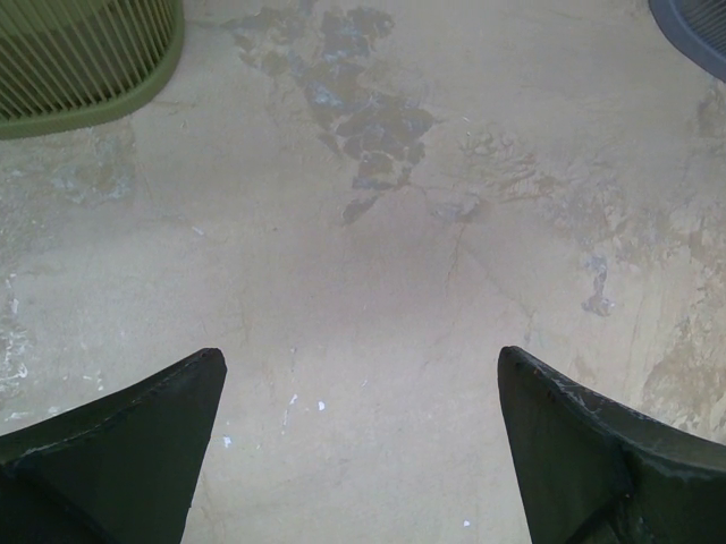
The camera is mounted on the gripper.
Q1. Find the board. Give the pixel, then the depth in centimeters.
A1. This photo doesn't show any board.

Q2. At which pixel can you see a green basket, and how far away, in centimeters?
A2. (24, 57), 25.0cm

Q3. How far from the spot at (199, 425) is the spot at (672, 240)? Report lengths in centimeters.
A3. 50.1cm

